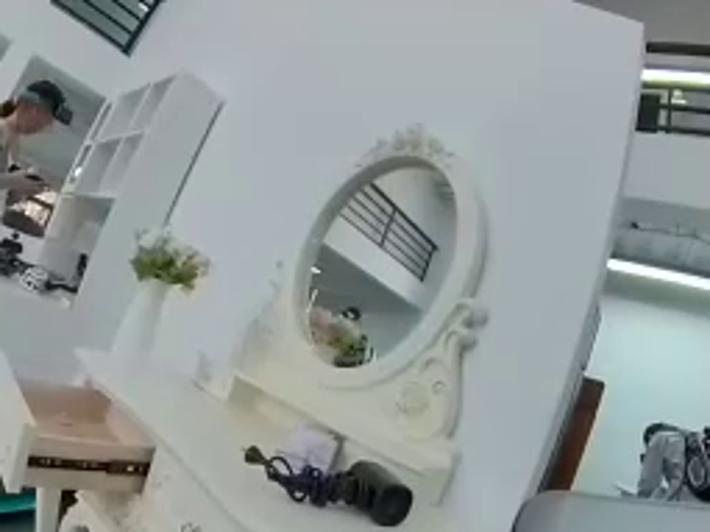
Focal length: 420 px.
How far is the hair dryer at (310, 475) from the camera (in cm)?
62.5
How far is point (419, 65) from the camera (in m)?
1.164
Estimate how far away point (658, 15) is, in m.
3.101
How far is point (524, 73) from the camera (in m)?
0.962
